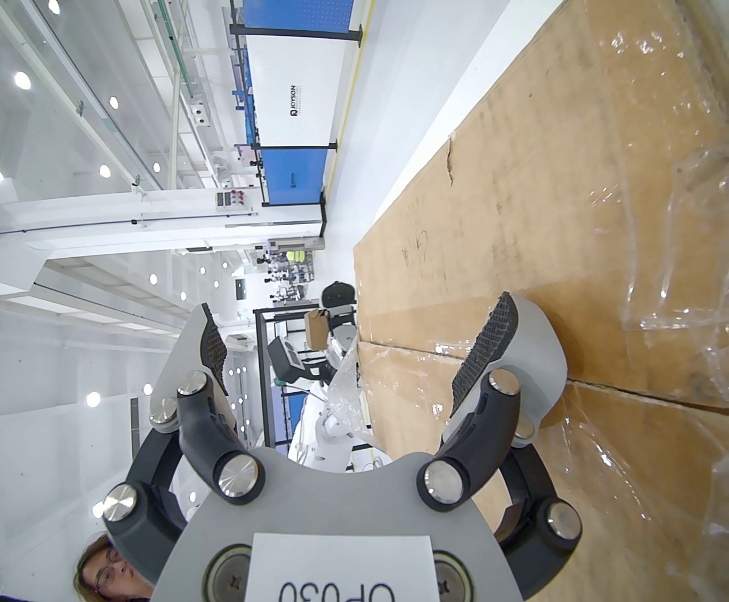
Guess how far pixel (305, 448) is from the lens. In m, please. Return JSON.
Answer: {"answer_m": 0.47}
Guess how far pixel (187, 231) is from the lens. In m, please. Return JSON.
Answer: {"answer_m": 3.32}
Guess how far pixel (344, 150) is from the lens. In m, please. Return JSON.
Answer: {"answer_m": 3.25}
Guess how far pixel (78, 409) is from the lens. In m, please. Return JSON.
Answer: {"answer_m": 3.87}
